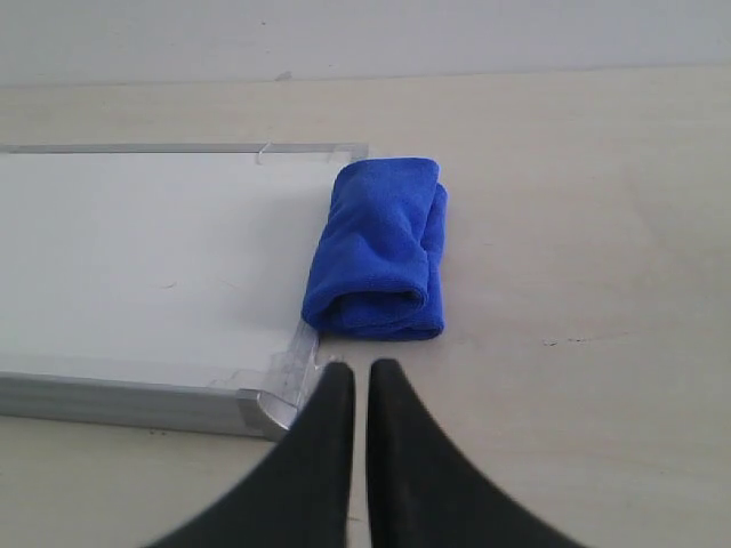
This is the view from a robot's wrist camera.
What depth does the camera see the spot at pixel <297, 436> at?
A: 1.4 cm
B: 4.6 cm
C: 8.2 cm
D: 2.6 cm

C

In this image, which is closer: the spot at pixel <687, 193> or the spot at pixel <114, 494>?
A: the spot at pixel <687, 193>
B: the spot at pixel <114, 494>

B

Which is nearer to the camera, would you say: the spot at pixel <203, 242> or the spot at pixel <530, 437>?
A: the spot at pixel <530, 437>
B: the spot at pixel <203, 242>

A

